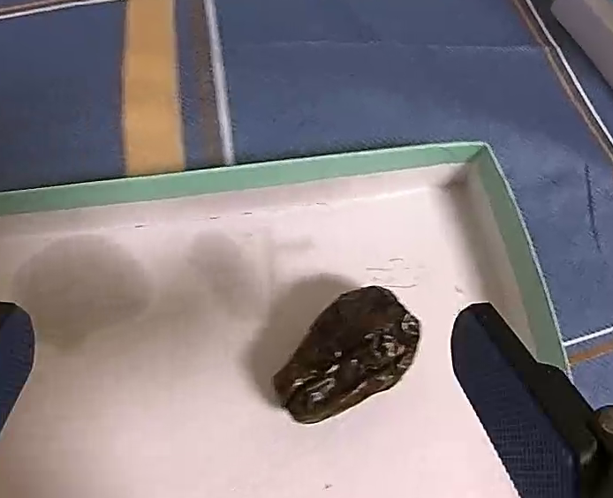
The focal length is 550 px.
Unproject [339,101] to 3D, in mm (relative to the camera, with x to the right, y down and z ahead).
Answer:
(16, -69, 250)

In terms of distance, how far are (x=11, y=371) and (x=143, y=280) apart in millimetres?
119

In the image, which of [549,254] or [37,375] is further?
[549,254]

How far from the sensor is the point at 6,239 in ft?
0.69

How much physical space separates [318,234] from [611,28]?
0.21m

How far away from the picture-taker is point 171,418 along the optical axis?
7.56 inches

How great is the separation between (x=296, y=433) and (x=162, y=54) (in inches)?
7.44

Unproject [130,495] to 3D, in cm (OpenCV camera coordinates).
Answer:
(-6.1, 9.4, 17.9)

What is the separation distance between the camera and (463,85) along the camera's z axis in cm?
26.4

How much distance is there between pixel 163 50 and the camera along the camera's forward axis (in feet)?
0.83

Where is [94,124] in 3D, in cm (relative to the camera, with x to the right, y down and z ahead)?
(-9.8, -5.7, 23.4)

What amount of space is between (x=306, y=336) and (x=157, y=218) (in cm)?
8.0

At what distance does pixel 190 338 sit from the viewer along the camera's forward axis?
0.672ft

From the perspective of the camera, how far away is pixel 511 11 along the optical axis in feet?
0.97

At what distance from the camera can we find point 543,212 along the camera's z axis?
23.8cm

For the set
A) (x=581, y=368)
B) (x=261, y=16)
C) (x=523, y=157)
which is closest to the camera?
(x=581, y=368)

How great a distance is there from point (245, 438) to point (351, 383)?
0.151 ft

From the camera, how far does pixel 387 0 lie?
0.29m

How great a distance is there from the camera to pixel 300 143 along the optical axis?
9.40 inches

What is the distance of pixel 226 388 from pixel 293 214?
7.8 cm

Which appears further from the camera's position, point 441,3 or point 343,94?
point 441,3

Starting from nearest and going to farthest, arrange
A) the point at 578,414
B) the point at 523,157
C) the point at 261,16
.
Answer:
the point at 578,414 < the point at 523,157 < the point at 261,16

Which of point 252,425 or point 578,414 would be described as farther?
point 252,425
